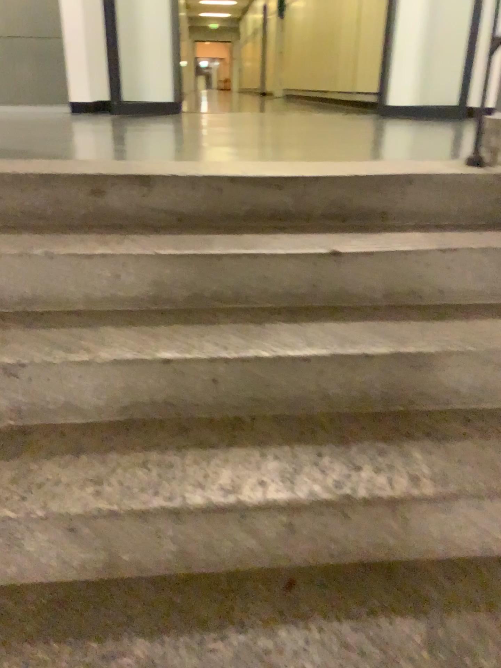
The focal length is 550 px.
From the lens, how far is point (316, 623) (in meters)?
0.98

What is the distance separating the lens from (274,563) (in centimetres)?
107

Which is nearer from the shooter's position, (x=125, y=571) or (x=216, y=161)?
(x=125, y=571)

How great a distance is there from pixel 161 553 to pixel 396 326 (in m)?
0.76

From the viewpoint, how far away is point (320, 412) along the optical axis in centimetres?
129

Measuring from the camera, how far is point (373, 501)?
41.5 inches

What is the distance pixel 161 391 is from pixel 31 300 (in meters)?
0.48

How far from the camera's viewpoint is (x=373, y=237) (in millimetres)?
1574

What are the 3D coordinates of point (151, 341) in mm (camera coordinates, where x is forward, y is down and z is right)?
(1283, 35, -230)

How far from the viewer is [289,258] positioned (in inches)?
58.0

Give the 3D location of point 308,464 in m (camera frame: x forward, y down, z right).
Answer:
(1.14, 0.29, 0.12)

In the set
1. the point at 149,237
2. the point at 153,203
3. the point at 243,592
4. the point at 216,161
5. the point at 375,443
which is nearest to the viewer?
the point at 243,592

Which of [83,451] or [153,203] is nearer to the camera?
[83,451]

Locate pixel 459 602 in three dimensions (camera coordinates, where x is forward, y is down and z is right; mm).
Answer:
(1018, 513, 390)

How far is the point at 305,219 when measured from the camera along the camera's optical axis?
169cm

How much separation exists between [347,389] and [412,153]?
1515mm

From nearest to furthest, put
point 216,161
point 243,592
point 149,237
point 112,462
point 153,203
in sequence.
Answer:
point 243,592
point 112,462
point 149,237
point 153,203
point 216,161

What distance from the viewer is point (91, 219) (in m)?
1.65

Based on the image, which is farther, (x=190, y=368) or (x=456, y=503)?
(x=190, y=368)

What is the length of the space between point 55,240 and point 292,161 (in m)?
0.89

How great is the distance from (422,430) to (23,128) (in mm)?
2407

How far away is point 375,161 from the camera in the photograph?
1.98 metres

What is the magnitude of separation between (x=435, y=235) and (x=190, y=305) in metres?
0.74
